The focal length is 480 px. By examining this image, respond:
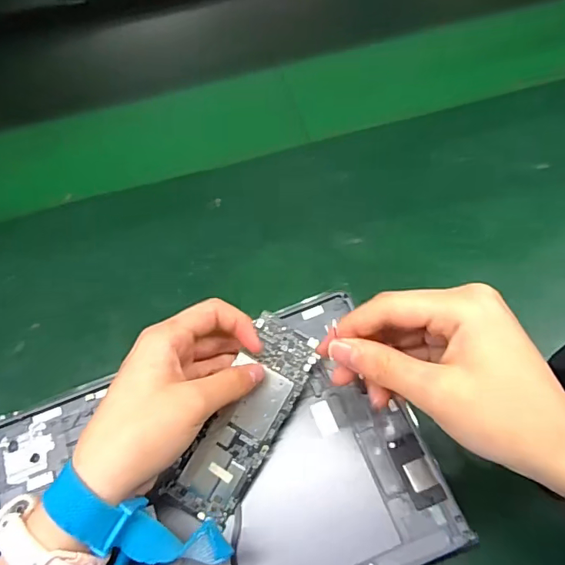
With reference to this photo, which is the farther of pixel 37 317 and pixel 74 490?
pixel 37 317

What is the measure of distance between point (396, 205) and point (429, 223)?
0.100ft

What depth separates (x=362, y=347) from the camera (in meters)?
0.22

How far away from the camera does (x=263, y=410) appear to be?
28.1 centimetres

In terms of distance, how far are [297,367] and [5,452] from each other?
19.2 cm

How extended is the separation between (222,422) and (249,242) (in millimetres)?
163

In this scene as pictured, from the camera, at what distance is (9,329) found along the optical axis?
1.180ft

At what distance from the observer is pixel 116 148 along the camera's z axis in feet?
2.20

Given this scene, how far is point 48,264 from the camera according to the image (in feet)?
1.26

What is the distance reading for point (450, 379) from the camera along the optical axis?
7.78 inches

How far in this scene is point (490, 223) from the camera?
0.38 m

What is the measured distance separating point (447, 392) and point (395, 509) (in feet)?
0.37

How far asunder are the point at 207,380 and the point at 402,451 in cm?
12.7

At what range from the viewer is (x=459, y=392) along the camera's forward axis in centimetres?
19.4

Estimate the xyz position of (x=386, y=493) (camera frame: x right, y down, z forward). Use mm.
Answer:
(61, 124, 274)

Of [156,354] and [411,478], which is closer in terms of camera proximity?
[156,354]

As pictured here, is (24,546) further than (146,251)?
No

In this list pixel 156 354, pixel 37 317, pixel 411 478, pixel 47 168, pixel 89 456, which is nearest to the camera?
pixel 89 456

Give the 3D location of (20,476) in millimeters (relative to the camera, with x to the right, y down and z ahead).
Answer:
(-161, 121, 290)

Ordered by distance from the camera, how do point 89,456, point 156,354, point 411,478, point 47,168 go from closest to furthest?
1. point 89,456
2. point 156,354
3. point 411,478
4. point 47,168

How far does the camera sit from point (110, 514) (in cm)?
21.3

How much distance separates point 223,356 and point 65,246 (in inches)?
7.31

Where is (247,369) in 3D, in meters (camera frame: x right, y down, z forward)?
(-0.019, 0.050, 0.265)
